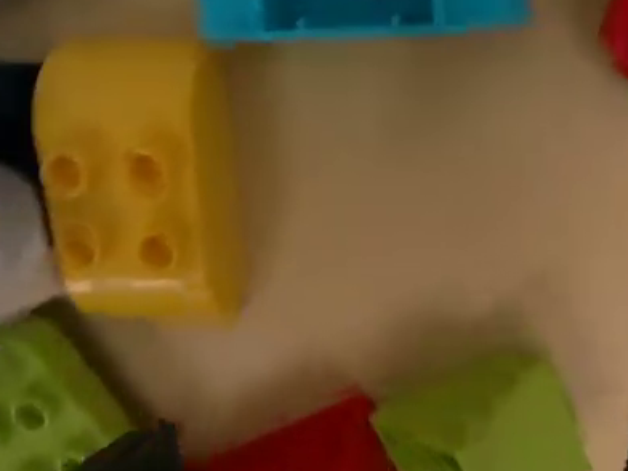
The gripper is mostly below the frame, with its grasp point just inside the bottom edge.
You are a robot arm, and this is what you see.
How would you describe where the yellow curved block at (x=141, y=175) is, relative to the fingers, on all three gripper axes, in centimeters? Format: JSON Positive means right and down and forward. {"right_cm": -5.1, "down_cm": -2.7, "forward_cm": 4.3}
